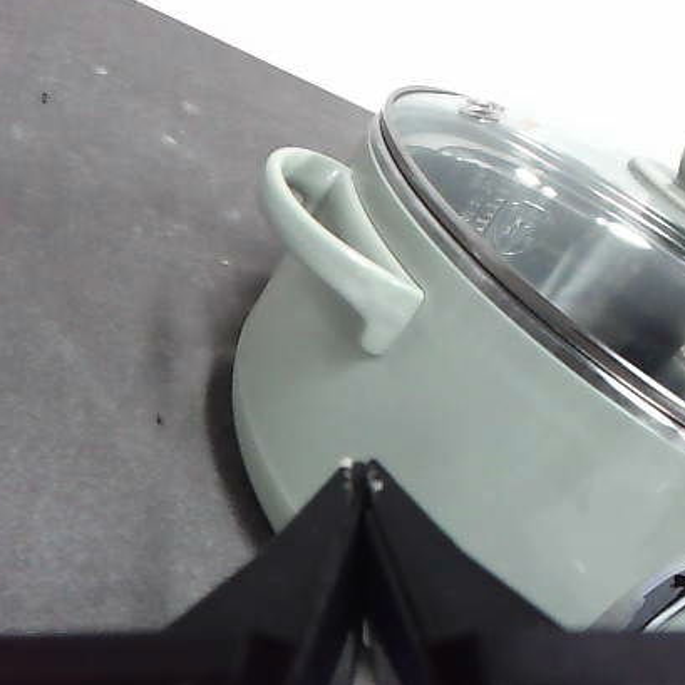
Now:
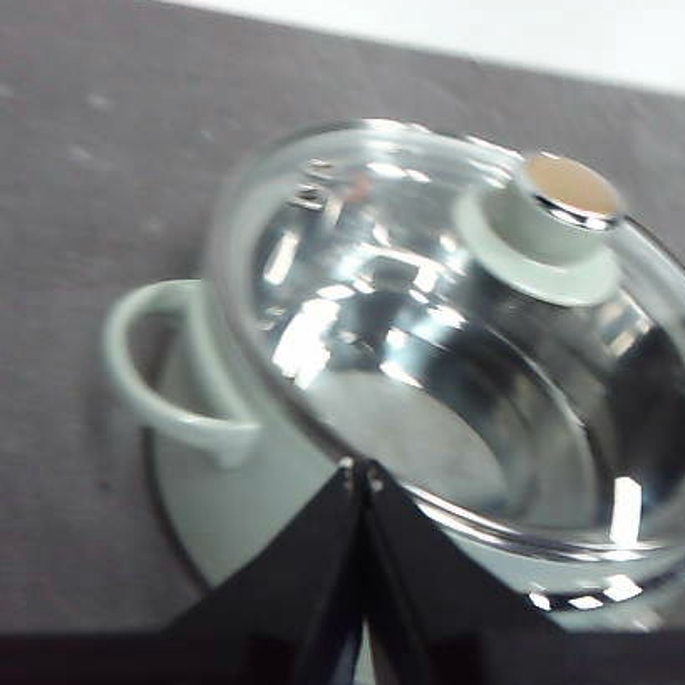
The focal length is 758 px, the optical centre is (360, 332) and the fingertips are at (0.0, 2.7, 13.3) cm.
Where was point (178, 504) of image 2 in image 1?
[265, 425]
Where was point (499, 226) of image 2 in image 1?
out of view
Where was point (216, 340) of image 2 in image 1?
[375, 208]
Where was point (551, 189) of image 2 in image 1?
out of view
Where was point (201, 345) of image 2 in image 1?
[356, 210]
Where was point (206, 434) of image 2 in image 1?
[366, 283]
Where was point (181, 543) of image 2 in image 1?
[250, 480]
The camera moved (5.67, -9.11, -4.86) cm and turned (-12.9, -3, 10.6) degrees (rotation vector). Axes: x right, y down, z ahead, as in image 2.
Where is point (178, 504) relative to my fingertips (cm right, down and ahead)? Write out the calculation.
Same point in image 1: (265, 425)
Lens distortion: small
Without the rotation = (265, 425) rotated by (12.9, 3, -10.6) degrees = (308, 267)
Parallax in y = 267 - 504 = -237 px
Pixels from centre = 267 - 332 = -65 px
Depth = (focal length * move down - pixels from centre * move ahead) / parallax = (758 * (-9.11) - (-65) * (-4.86)) / (-237) = (-6905.38 - 315.9) / (-237) = -7221.28 / (-237) = 30.5 cm
Right of the camera = (x - centre x) * depth / focal length = (178 - 360) * 30.5 / 758 = -7.3 cm
Down from the camera = (y - centre y) * depth / focal length = (504 - 332) * 30.5 / 758 = 6.9 cm
Offset = (right, down, depth) - fingertips = (-7.3, 6.9, 30.5) - (0.0, 2.7, 13.3) = (-7.3, 4.2, 17.2) cm
Would the fingertips close on that exact spot? no
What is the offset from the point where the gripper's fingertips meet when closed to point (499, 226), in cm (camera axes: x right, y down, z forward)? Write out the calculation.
Same point in image 1: out of view, so can't triangulate
Depth by eye: about 28.8 cm
Right of the camera = (x - centre x) * depth / focal length = (499 - 360) * 28.8 / 758 = 5.3 cm
Down from the camera = (y - centre y) * depth / focal length = (226 - 332) * 28.8 / 758 = -4.0 cm
Offset = (right, down, depth) - fingertips = (5.3, -4.0, 28.8) - (0.0, 2.7, 13.3) = (5.3, -6.7, 15.5) cm
Would the fingertips close on that exact spot? no
